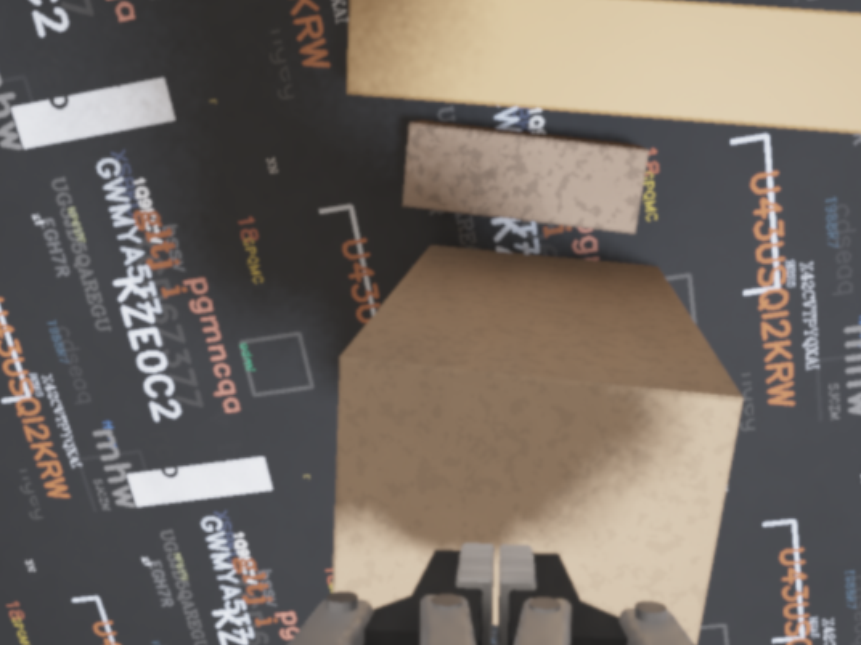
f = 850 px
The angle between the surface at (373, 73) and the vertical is 90°.
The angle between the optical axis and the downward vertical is 16°.
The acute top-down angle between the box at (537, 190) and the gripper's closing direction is 6°.
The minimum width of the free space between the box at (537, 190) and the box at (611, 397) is 1.6 centimetres.
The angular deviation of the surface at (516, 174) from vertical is 90°.
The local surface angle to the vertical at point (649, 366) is 0°.
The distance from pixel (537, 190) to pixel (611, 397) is 12.3 centimetres.
